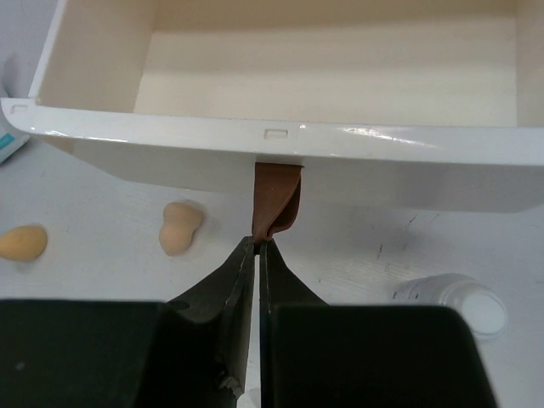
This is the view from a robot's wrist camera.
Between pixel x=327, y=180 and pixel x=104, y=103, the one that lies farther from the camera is pixel x=104, y=103.
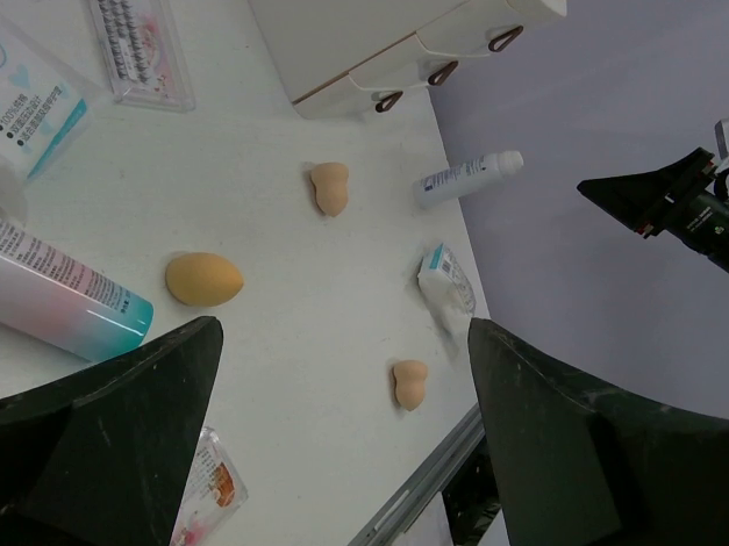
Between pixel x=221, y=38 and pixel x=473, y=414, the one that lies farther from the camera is pixel x=473, y=414.
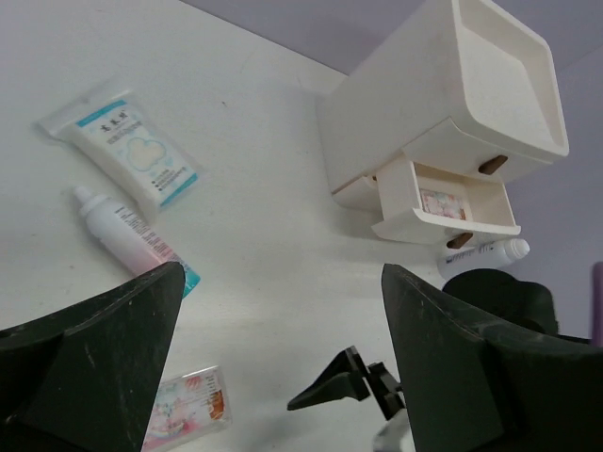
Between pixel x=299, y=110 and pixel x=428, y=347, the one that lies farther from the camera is pixel x=299, y=110.
